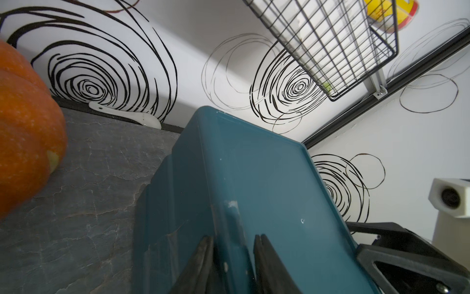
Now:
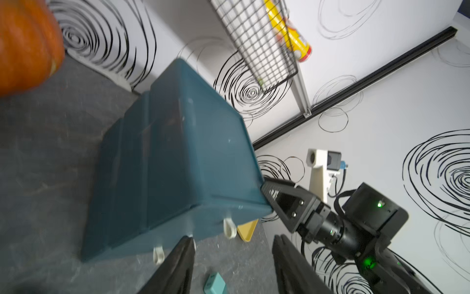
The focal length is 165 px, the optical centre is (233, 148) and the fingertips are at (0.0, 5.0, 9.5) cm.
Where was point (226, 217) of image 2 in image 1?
out of view
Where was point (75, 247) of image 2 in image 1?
out of view
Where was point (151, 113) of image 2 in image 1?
[177, 208]
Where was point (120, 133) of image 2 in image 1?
[148, 218]
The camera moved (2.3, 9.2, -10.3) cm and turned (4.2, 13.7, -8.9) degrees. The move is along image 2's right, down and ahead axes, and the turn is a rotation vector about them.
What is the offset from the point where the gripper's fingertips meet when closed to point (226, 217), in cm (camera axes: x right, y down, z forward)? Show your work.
Same point in image 1: out of view, so can't triangulate
Estimated depth ≈ 20.7 cm
Right of the camera ≈ -0.8 cm
Down from the camera ≈ 8.1 cm
Offset = (right, down, depth) − fingertips = (-0.8, 8.1, 20.7) − (0.0, 5.0, 9.5) = (-0.8, 3.1, 11.2) cm
If I closed now, would that point be between the fingertips? no
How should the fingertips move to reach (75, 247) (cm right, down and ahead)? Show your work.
Same point in image 1: out of view, so can't triangulate
Estimated depth ≈ 22.5 cm
Right of the camera ≈ -21.7 cm
Down from the camera ≈ 12.7 cm
Offset = (right, down, depth) − fingertips = (-21.7, 12.7, 22.5) − (0.0, 5.0, 9.5) = (-21.7, 7.7, 13.0) cm
If I closed now, would that point be between the fingertips? no
